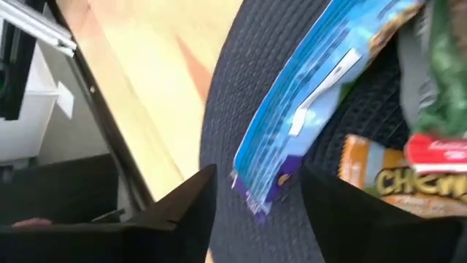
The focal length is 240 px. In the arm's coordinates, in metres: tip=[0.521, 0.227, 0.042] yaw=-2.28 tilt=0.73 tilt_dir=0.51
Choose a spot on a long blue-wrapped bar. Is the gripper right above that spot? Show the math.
Long blue-wrapped bar: at (306, 125)
Going straight down, the gripper lands at: (275, 166)
Offset right in the image ~ 0.014 m
Offset up in the image ~ 0.022 m
Image right, in the arm's axes = (cos(yaw), sin(yaw)) = (cos(-2.28), sin(-2.28)) = (-0.651, -0.759)
Image up, in the arm's axes = (-sin(yaw), cos(yaw)) = (0.759, -0.651)
Move = offset right * image right + offset up * image up = 0.014 * (-0.651, -0.759) + 0.022 * (0.759, -0.651) = (0.008, -0.025) m
Target = tip + move = (0.521, 0.227) + (0.008, -0.025) = (0.529, 0.202) m
Distance to move = sqrt(0.008**2 + (-0.025)**2) = 0.026 m
Lined up (within 0.02 m)? 0.026 >= 0.02, so no
